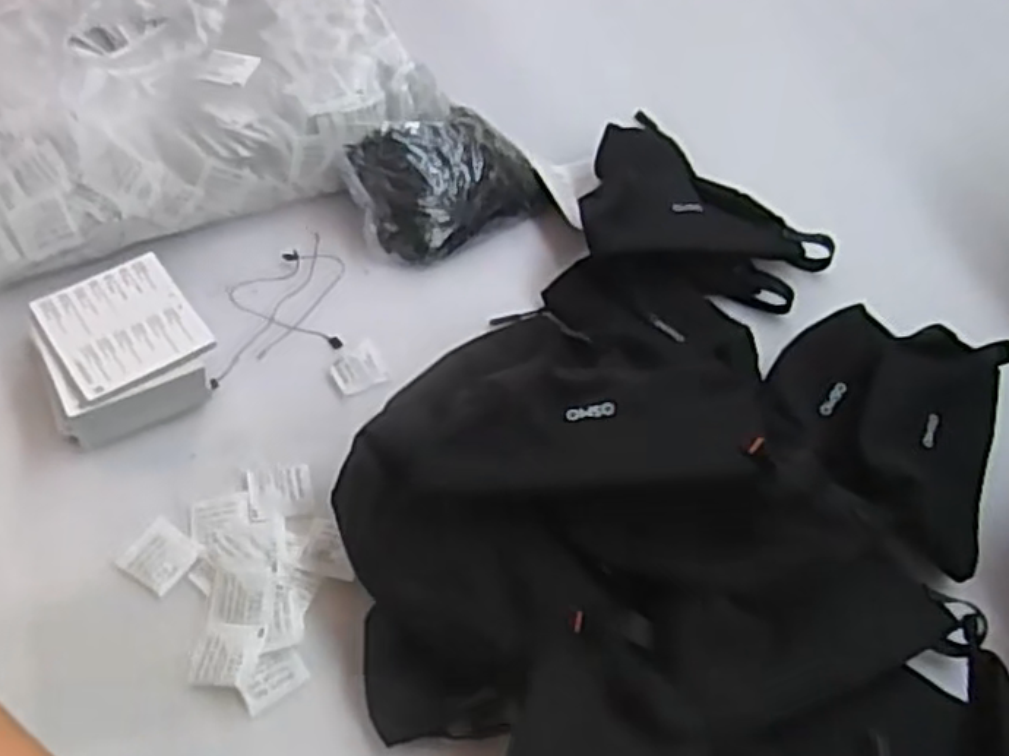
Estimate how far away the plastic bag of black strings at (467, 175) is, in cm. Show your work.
Opposite edges: (366, 230), (535, 165)
True span ≈ 14.6 cm
Span in the image = √((535 − 366)² + (230 − 165)²) = 181 px
Focal length ≈ 950 px
Depth = focal length × true span / span in the image = 950 × 14.6 / 181 = 76.6 cm
